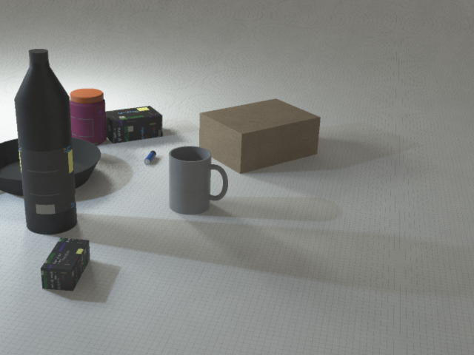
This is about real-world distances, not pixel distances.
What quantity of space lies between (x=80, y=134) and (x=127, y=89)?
18.04 inches

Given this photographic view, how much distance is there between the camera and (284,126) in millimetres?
1471

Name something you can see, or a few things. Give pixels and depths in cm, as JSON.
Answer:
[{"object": "mug", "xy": [192, 180], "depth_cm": 123.2}]

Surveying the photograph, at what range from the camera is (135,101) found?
1.87 metres

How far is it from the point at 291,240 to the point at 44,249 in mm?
420

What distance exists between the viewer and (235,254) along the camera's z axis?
44.67 inches

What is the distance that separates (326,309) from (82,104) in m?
0.78

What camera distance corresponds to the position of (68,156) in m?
1.14

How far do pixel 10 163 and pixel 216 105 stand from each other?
62.8 centimetres

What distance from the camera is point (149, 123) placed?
1598 mm

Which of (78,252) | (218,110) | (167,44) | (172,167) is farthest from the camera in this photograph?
(167,44)

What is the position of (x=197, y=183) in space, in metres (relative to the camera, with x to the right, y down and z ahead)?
(-0.072, 0.011, 1.238)

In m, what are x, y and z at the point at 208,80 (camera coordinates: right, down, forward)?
(-0.088, -0.300, 2.090)

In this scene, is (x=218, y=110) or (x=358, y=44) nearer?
(x=218, y=110)

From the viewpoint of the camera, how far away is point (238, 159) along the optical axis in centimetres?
143.6

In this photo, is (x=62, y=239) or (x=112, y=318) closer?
(x=112, y=318)

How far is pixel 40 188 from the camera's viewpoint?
1135mm

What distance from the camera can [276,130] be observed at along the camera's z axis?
4.791ft
